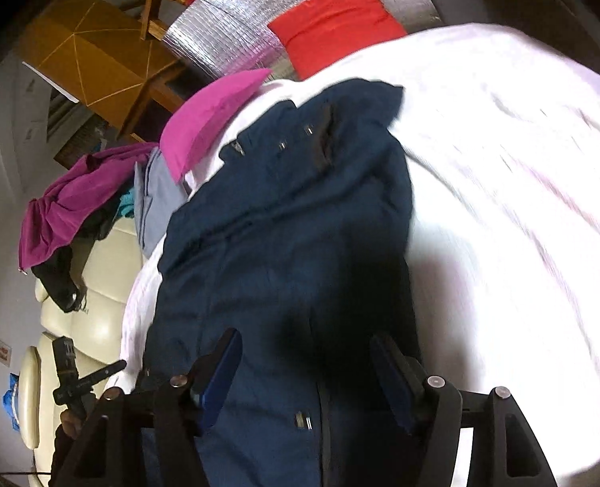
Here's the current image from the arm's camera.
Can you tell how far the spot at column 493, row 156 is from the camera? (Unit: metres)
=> About 0.142 m from the camera.
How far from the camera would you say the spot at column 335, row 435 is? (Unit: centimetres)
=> Close to 11.6 cm.
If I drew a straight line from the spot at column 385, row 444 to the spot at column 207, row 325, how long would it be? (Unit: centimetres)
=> It comes to 20.8 cm.
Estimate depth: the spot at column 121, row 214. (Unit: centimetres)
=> Estimated at 74.3 cm.
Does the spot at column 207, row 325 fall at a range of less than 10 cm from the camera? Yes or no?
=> no
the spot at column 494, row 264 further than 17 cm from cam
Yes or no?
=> no
